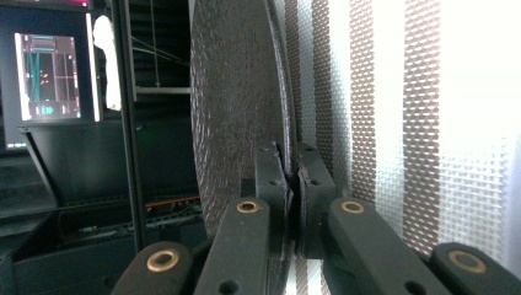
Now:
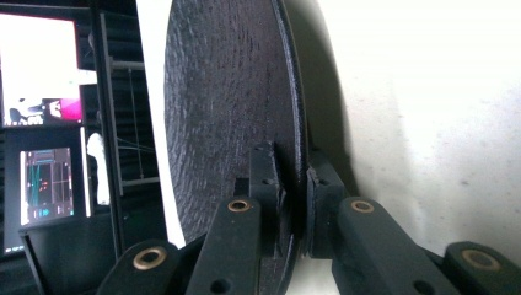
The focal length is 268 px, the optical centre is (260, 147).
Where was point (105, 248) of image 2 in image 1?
[115, 159]
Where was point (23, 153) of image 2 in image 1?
[18, 35]
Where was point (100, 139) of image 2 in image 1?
[109, 24]
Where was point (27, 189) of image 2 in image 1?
[26, 80]
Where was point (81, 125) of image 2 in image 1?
[87, 11]
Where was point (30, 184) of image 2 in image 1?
[29, 75]
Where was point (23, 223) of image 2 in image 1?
[25, 118]
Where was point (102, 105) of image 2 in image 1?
out of view
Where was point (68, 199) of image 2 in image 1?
[74, 99]
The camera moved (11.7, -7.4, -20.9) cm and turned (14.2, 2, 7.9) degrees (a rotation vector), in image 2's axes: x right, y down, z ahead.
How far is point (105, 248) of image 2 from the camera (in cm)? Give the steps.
In image 1: (115, 159)
Lens distortion: small
Corrected for the turn = (115, 159) rotated by (-14.2, -2, -7.9) degrees = (102, 251)
Shift in x = 102 - 105 = -3 px, too small to triangulate
Depth ≈ 135.6 cm
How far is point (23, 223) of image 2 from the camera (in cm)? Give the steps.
In image 1: (25, 118)
Lens distortion: small
Corrected for the turn = (25, 118) rotated by (-14.2, -2, -7.9) degrees = (6, 220)
Shift in x = 6 - 23 = -17 px
Pixels from centre = 6 - 260 = -254 px
Depth = (focal length · move right - pixels from centre · move ahead) / shift = (268 · 11.7 - (-254) · (-20.9)) / (-17) = (3135.6 - 5308.6) / (-17) = -2173 / (-17) = 127.8 cm
